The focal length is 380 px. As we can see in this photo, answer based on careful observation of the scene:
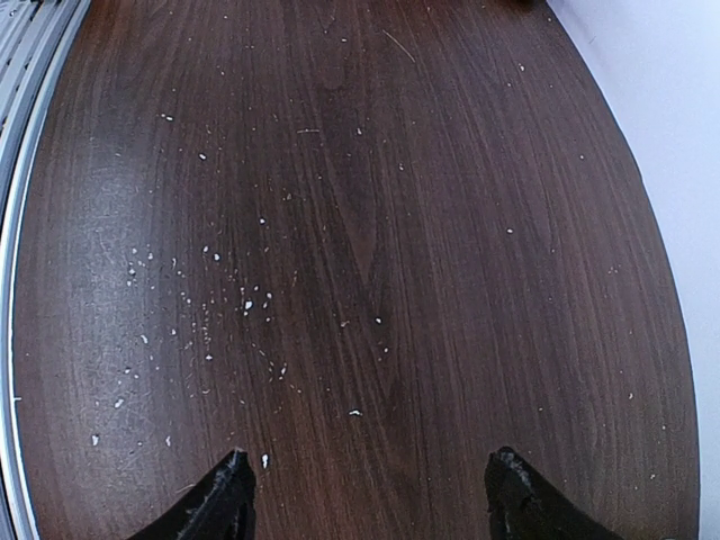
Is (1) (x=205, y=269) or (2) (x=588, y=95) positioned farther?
(2) (x=588, y=95)

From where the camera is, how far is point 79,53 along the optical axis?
26.0cm

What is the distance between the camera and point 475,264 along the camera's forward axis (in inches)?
12.03

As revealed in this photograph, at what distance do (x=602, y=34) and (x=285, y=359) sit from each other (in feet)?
2.099

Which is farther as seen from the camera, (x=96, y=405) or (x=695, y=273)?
(x=695, y=273)

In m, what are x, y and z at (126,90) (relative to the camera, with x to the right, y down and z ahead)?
(-0.209, -0.155, 0.264)

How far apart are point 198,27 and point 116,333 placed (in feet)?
0.972

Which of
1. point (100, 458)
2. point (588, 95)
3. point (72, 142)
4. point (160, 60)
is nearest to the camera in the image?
point (100, 458)

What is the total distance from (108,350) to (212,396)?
78 mm

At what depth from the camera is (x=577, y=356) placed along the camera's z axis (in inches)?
12.25

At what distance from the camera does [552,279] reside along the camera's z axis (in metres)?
0.327

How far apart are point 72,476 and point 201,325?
5.78 inches

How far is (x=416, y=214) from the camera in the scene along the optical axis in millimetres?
304

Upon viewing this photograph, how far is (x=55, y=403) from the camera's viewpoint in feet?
0.614

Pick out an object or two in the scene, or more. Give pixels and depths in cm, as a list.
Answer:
- tabletop (371, 214): 29.2 cm

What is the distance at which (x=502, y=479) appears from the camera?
8.1 centimetres

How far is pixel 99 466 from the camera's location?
185mm

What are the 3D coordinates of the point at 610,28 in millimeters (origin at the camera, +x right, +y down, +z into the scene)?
(382, -373, 428)
